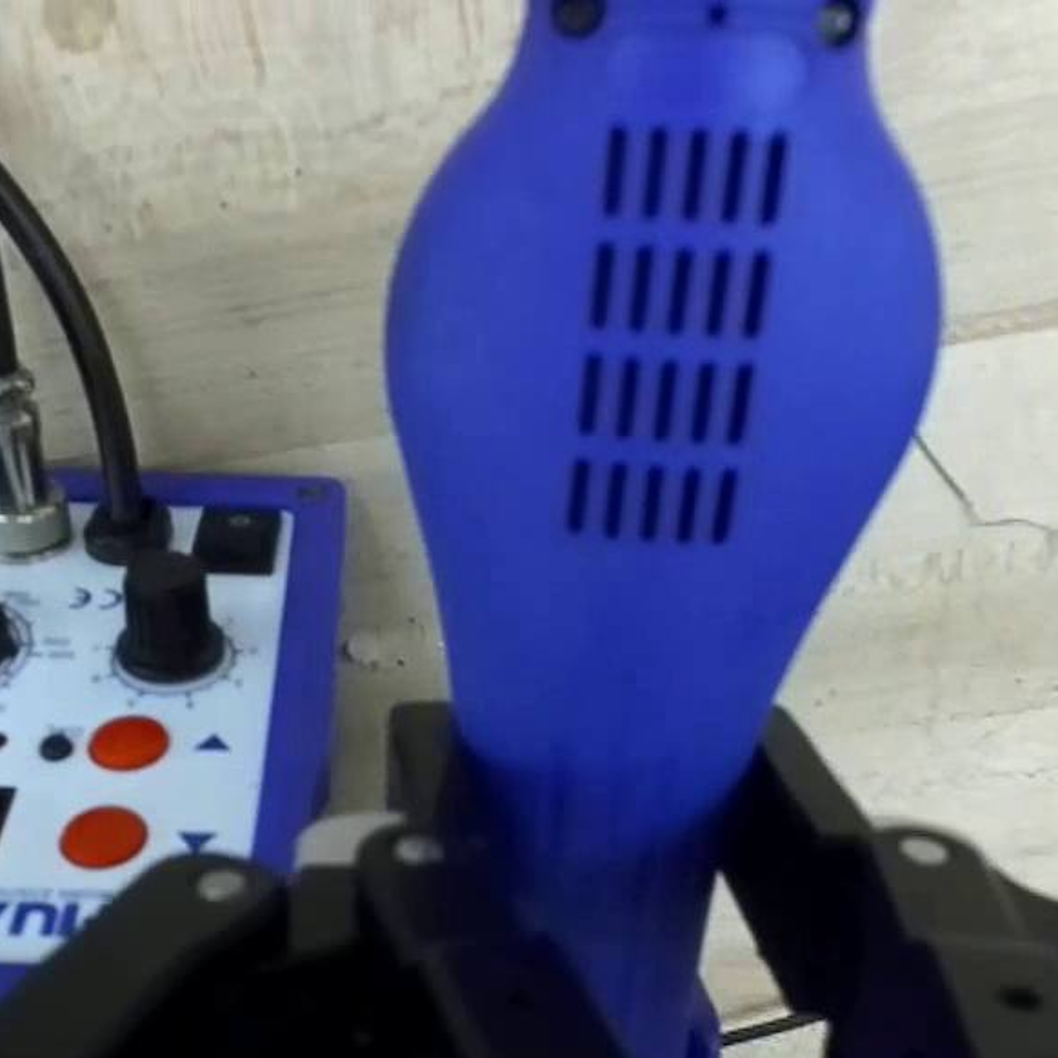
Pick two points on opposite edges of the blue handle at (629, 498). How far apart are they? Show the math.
True size ≈ 4.8 cm
Endpoints: (394, 411), (835, 574)
Size in the image = sqrt((835 - 394)^2 + (574 - 411)^2) = 470 px
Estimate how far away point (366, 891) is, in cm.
12.0
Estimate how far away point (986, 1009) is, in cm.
9.7
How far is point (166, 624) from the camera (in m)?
0.21
